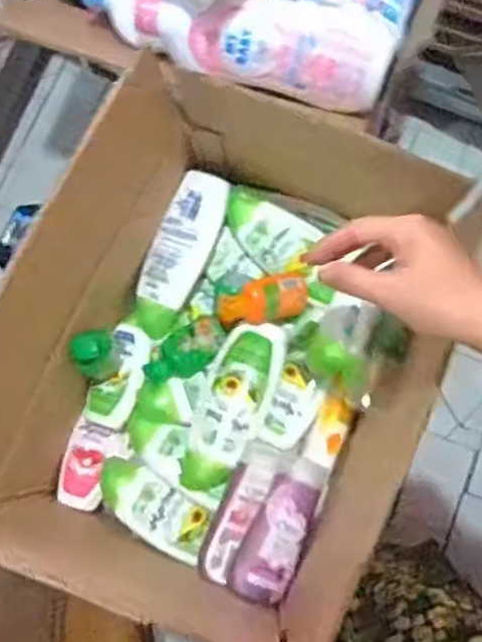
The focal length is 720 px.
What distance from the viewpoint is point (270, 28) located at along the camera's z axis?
0.59 metres

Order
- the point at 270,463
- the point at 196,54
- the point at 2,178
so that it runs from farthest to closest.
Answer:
the point at 2,178, the point at 270,463, the point at 196,54

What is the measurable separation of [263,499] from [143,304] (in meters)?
0.22

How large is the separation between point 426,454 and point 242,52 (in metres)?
0.86

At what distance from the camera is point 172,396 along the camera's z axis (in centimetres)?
73.1

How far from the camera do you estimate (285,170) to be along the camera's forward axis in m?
0.68

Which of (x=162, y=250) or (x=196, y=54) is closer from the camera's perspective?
(x=196, y=54)

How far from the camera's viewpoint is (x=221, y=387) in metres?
0.71

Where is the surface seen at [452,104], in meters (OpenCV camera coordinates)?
(0.359, -0.368, 1.178)

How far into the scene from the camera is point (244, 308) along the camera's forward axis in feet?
2.34

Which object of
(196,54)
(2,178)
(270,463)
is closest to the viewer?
(196,54)

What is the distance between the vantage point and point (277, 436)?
0.71m

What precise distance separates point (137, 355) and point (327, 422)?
20.5 cm

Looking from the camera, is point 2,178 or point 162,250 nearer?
point 162,250

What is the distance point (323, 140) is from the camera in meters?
0.58

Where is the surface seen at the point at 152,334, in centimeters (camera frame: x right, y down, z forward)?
(-8.9, 1.1, 75.0)

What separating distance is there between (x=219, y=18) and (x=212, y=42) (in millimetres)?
21

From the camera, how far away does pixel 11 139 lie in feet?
4.43

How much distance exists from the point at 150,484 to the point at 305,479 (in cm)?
15.1

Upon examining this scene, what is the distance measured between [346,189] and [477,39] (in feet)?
1.98

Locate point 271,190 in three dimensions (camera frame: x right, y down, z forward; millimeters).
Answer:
(32, -136, 734)

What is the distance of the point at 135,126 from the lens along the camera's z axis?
620mm
